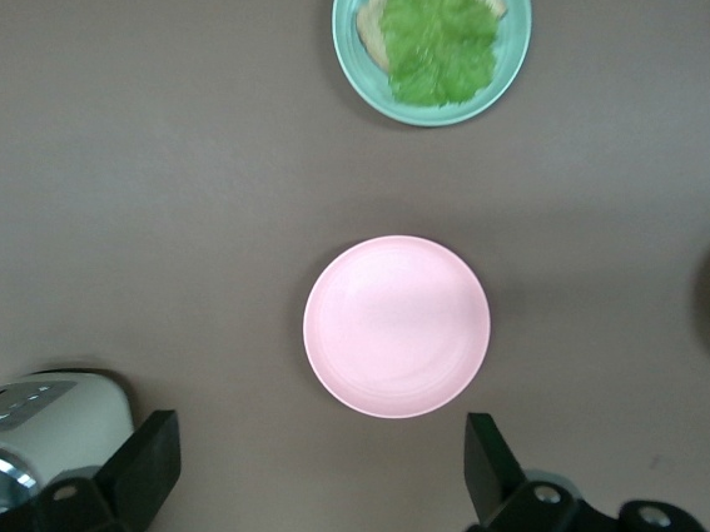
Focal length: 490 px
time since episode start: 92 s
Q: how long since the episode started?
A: 92 s
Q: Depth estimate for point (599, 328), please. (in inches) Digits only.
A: 21.7
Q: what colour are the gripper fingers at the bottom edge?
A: black
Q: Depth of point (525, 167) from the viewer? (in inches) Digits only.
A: 20.5
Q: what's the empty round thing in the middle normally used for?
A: It's a plate, normally used for serving or holding food.
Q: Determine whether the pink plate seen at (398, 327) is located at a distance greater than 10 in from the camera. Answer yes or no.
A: Yes.
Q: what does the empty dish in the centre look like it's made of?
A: It looks like smooth plastic.
